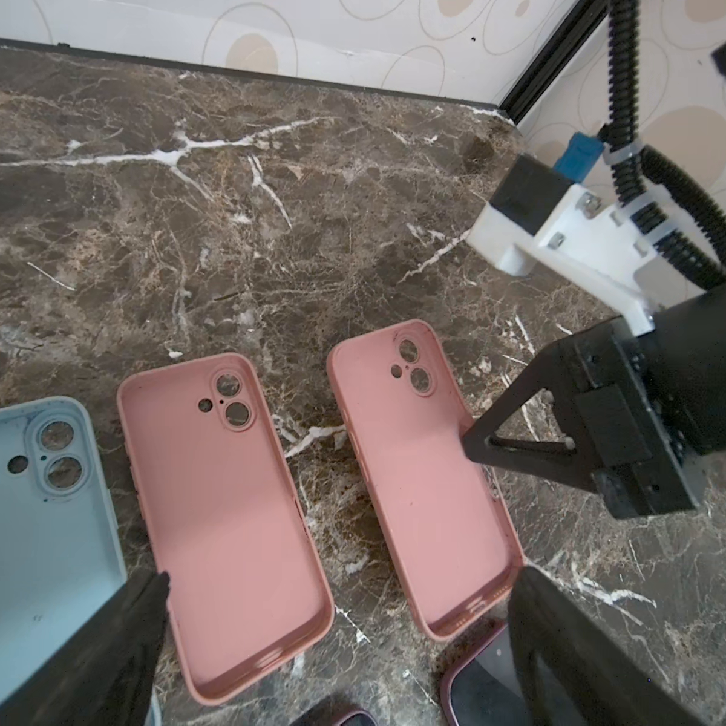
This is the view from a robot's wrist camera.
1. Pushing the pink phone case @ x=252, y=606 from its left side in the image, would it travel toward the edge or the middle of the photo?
the middle
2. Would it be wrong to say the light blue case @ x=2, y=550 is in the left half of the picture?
no
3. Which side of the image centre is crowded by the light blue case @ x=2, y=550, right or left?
left
